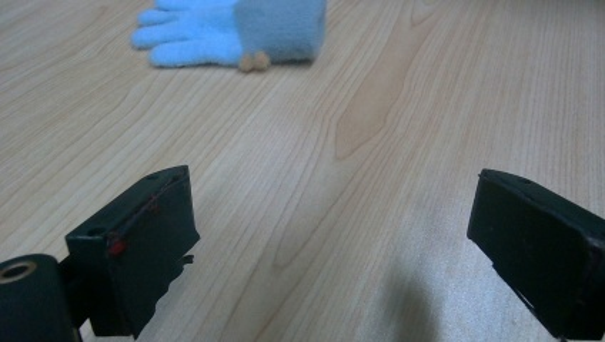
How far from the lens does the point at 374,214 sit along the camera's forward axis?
132mm

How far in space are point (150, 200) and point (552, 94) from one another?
8.11 inches

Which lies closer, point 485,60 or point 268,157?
point 268,157

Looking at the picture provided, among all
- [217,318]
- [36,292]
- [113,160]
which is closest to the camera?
[36,292]

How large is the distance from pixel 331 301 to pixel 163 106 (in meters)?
0.137

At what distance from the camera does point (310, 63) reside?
192mm

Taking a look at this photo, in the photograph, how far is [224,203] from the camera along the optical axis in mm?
137

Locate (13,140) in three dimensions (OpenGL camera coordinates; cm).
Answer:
(-15.2, 1.6, -16.2)

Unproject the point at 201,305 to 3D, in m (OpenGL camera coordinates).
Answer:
(-0.037, -0.049, -0.112)

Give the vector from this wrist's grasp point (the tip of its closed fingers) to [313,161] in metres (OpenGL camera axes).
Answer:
(-0.005, 0.012, -0.035)

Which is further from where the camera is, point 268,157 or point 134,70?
point 134,70

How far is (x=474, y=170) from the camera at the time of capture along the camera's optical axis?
14.3 centimetres

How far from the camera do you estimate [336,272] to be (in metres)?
0.118

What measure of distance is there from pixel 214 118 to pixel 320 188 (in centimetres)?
7.1

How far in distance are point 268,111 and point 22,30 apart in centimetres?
20.7

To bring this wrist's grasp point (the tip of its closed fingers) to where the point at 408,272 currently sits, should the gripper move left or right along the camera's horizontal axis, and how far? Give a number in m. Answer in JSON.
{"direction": "right", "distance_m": 0.031}

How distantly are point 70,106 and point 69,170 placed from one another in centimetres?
4.9

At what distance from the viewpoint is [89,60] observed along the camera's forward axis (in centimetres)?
20.1

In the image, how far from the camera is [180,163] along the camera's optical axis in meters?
0.150

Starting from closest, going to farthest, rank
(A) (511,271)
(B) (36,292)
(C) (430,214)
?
(B) (36,292), (A) (511,271), (C) (430,214)

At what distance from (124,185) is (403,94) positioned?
0.151 meters

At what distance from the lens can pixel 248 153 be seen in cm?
15.2

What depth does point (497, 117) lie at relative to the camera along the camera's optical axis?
0.162 meters

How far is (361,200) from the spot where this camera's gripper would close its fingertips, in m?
0.028

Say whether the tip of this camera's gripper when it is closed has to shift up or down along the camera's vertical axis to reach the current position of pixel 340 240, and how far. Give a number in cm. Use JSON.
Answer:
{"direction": "down", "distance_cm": 2.0}

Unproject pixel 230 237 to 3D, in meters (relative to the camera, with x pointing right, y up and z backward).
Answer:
(-0.030, -0.027, -0.127)

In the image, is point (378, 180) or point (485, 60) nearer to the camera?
point (378, 180)
